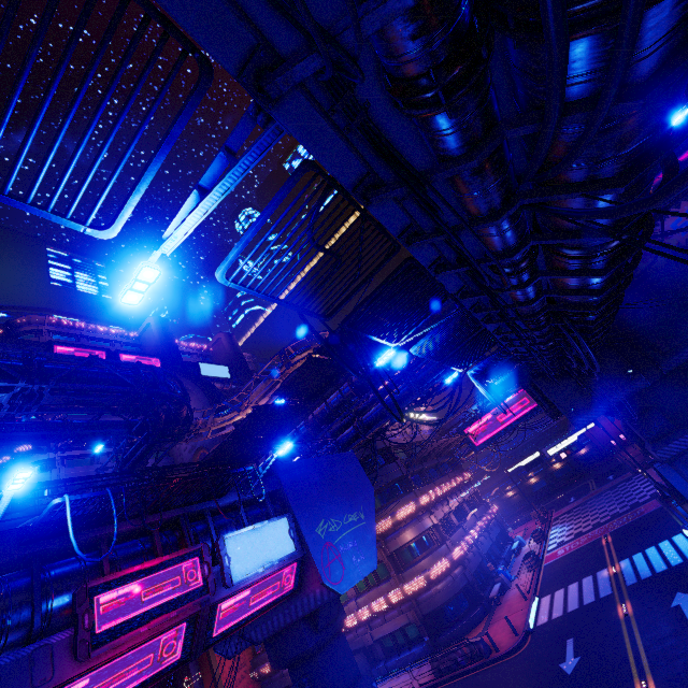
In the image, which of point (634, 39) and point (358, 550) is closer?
point (634, 39)

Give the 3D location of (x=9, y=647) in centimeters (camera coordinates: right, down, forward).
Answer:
(-776, 703, 797)

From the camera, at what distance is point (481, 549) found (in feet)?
101

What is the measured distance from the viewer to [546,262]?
8570 millimetres

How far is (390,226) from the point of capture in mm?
5707

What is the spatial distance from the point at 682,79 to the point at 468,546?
113ft

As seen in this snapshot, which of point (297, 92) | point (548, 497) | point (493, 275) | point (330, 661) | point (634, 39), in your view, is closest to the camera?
point (634, 39)

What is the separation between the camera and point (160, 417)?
23703 mm

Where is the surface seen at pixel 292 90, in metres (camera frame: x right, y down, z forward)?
(-0.51, -2.54, 3.46)

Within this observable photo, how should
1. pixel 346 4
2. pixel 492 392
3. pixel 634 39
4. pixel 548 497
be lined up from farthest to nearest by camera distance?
pixel 548 497 > pixel 492 392 > pixel 634 39 > pixel 346 4

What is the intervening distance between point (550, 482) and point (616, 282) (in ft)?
224

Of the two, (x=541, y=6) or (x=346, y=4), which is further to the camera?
(x=541, y=6)

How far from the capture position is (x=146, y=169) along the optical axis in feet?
11.9

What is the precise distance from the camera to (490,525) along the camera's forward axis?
3931 centimetres

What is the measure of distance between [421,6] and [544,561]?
39.5 metres

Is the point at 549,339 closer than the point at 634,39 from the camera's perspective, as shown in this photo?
No

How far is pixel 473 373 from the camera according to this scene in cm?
1808

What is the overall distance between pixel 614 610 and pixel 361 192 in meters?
24.6

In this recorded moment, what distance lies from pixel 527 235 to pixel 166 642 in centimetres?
1399

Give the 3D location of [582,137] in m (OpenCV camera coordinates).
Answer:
(2.42, -2.11, 3.50)

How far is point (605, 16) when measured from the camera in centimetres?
270

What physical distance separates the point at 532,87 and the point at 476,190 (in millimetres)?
1297

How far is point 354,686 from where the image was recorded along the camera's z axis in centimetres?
1542
